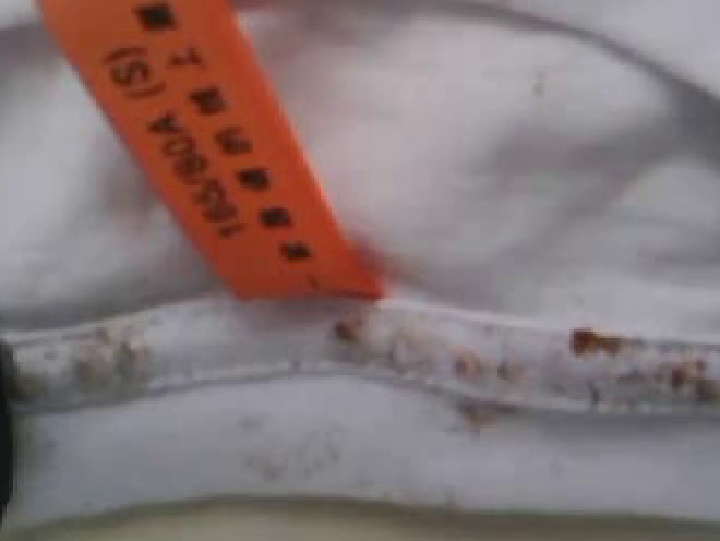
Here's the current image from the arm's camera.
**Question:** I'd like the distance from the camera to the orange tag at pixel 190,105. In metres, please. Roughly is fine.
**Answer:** Looks like 0.10 metres.

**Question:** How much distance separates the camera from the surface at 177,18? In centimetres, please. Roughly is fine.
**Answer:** I'd say 9 centimetres.

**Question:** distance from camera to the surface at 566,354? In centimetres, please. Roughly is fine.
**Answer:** About 12 centimetres from the camera.

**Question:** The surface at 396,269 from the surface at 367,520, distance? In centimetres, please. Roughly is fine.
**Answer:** approx 4 centimetres

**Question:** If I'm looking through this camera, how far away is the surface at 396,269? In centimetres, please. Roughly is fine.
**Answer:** Looks like 12 centimetres.

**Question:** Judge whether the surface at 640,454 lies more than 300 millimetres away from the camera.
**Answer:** no

